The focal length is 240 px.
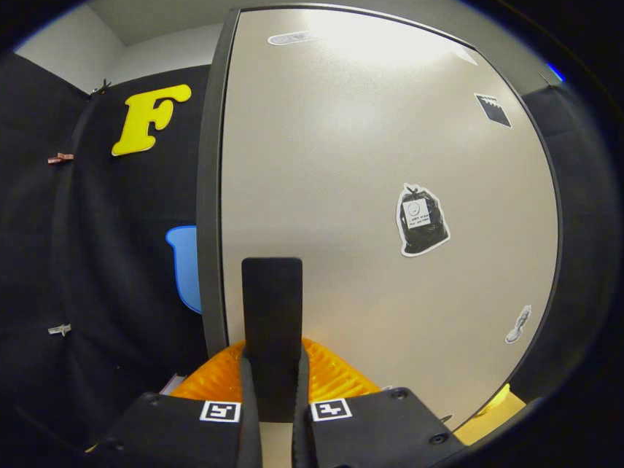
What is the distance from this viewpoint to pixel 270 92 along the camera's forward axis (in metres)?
0.143

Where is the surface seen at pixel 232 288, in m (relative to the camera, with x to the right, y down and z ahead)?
(-0.048, 0.038, 0.134)

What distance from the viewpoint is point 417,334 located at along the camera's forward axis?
144 millimetres

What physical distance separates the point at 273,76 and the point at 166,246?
1.907 ft

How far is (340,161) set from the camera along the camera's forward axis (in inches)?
5.66

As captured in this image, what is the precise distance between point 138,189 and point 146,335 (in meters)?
0.523

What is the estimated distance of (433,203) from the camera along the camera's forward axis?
0.148 m

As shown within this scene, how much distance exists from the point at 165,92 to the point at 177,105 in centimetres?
9.6

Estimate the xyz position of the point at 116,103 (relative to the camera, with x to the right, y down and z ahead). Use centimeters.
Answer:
(-68.8, -56.4, 50.0)

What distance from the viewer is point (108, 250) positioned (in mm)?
503

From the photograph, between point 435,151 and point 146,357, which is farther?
point 146,357

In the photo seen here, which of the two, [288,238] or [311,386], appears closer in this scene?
[311,386]

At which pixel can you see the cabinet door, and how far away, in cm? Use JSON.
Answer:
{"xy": [387, 186], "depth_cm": 14.6}

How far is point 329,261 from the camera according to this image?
141 millimetres

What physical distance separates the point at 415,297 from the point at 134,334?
0.784 metres

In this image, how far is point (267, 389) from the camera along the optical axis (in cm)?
9.5

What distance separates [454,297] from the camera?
14.7cm

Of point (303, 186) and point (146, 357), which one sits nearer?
point (303, 186)
